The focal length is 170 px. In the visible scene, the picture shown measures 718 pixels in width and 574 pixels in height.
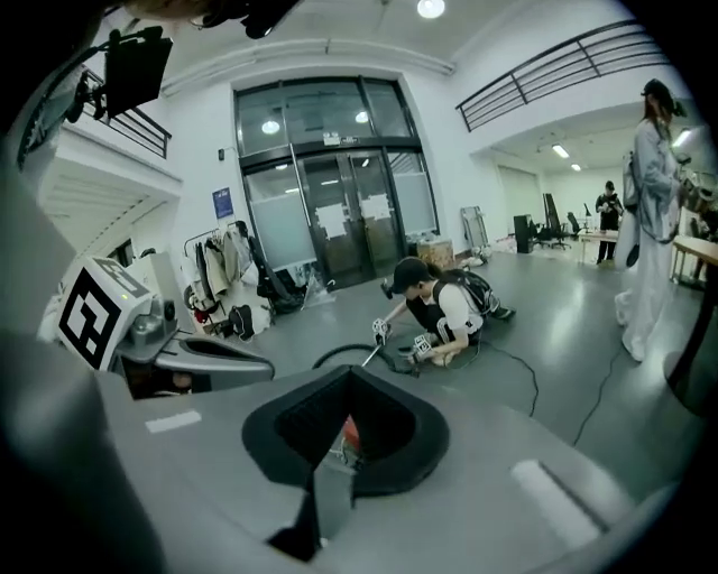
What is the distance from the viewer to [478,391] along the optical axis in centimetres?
69.5

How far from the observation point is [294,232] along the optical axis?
2.678 meters

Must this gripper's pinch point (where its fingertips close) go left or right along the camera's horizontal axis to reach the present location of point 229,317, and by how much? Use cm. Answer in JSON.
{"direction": "left", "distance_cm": 164.8}

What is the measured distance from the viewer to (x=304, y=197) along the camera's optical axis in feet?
8.431

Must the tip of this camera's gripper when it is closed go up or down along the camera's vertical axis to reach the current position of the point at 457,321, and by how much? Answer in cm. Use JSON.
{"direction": "down", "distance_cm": 16.2}

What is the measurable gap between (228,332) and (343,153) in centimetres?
345.2

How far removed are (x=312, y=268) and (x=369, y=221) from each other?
1.304 metres

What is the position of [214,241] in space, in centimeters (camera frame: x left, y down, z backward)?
(194.2, -53.4, -189.9)

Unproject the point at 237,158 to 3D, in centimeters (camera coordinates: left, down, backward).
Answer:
(187.6, -192.0, -199.3)

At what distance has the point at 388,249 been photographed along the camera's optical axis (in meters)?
3.090

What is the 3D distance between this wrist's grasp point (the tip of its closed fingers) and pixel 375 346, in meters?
1.300

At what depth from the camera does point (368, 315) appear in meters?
1.911

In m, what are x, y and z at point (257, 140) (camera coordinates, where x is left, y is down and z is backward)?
(1.691, -2.389, -2.154)

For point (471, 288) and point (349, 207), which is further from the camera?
point (349, 207)

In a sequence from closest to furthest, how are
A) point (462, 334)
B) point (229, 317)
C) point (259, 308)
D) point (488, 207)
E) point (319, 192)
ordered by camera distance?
point (462, 334) → point (229, 317) → point (259, 308) → point (319, 192) → point (488, 207)

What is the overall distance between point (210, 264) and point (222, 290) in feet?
1.269

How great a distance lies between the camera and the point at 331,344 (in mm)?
1540

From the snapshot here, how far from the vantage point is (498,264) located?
7.800 feet

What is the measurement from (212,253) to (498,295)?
3.494 meters

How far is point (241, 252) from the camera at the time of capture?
198.6cm

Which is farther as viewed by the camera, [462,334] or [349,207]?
[349,207]

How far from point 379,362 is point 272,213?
2689 mm

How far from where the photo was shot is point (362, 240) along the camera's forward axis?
294.8 centimetres

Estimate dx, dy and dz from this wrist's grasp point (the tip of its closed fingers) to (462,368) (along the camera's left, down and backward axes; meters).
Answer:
(-0.658, 0.487, -0.770)

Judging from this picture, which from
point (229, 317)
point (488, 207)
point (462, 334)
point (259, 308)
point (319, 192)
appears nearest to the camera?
point (462, 334)

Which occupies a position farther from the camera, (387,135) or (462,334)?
(387,135)

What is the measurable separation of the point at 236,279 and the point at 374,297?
188.9 centimetres
